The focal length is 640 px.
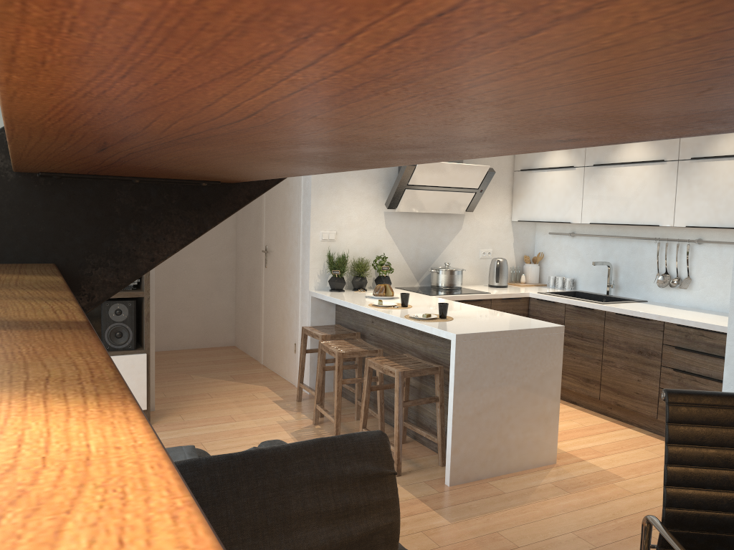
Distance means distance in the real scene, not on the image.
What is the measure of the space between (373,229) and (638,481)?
2771mm

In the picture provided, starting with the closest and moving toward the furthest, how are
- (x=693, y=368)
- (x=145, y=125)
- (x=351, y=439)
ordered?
1. (x=145, y=125)
2. (x=351, y=439)
3. (x=693, y=368)

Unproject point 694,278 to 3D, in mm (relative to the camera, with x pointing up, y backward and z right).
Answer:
(-24, -4770, 2461)

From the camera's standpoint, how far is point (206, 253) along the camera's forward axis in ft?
22.0

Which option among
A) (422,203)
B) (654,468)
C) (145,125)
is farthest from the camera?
(422,203)

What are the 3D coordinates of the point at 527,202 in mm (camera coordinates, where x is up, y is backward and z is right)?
(673, -5877, 1481)

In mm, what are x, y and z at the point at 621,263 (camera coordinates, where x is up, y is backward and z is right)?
(99, -5347, 2144)

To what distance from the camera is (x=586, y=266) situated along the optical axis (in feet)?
18.6

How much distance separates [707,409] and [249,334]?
204 inches

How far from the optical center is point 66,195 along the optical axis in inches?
35.0

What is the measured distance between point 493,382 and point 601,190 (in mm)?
2340

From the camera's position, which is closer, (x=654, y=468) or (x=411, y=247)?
(x=654, y=468)

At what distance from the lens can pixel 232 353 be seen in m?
6.59

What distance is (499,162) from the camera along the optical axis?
5.93m

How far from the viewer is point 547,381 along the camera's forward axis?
377 centimetres

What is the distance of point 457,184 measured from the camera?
17.7ft

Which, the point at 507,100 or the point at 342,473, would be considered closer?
the point at 507,100

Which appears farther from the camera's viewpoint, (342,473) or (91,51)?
(342,473)

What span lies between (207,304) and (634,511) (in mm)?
4755

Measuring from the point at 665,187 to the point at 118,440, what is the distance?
16.4 feet

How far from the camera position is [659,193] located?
15.3 ft

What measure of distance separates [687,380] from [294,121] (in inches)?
178

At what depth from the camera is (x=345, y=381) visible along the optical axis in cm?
407
